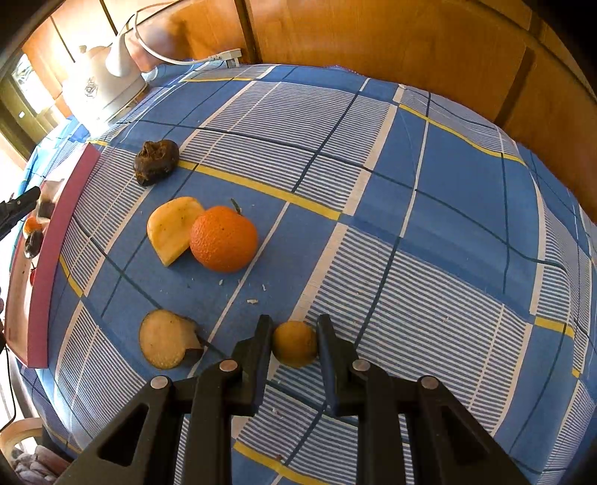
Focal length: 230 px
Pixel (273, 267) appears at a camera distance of 14 cm.
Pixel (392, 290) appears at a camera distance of 12 cm.
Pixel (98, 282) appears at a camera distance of 14 cm.
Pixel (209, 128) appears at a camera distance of 19 cm.
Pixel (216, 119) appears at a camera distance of 20 cm.
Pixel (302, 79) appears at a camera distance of 21 cm.
